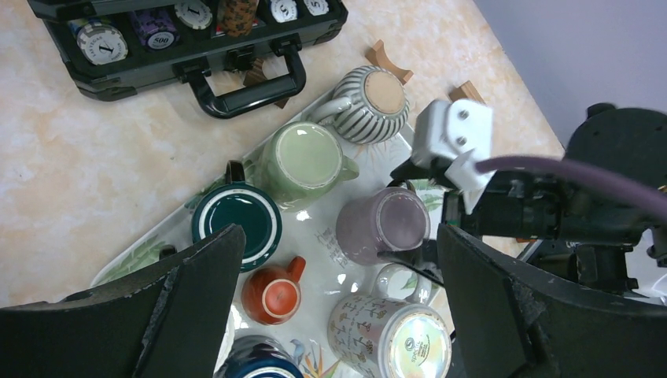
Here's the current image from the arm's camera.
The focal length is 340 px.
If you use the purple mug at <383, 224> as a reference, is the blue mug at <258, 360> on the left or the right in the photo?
left
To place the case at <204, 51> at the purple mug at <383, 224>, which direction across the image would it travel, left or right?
right
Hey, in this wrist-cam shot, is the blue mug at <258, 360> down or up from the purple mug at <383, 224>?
down
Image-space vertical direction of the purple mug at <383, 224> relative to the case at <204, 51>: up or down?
down
